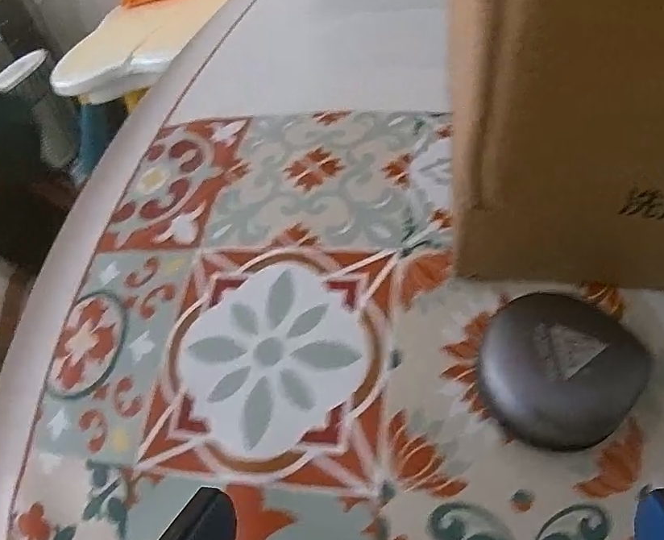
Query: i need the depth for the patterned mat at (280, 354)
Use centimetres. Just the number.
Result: 17.9
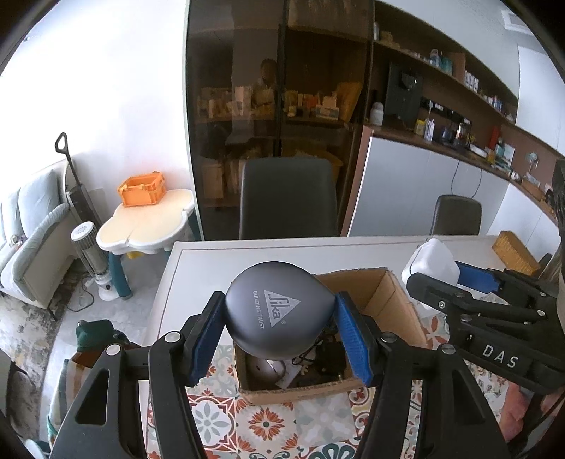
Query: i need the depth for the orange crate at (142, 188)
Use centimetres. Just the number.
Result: 108.3
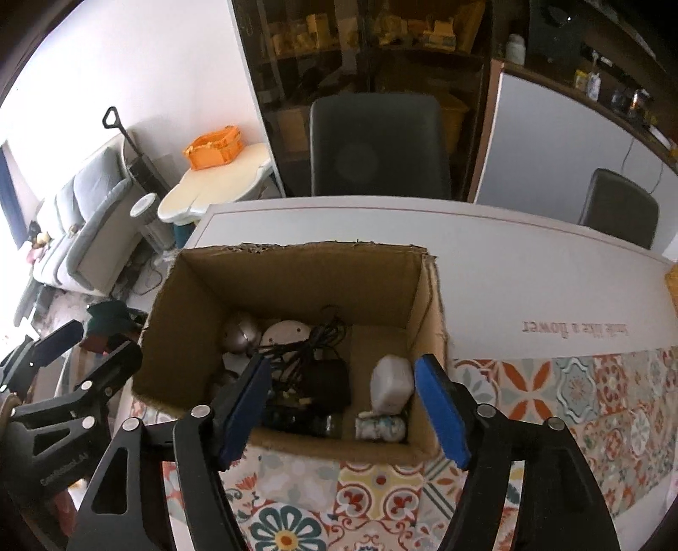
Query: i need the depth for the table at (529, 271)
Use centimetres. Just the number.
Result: 33.7
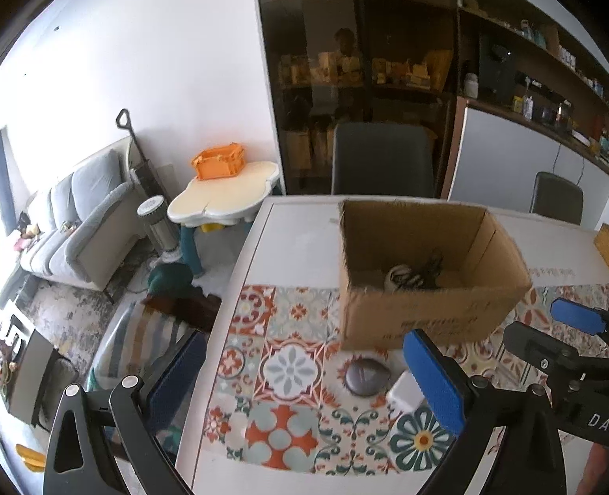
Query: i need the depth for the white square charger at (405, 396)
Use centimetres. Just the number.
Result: 22.9
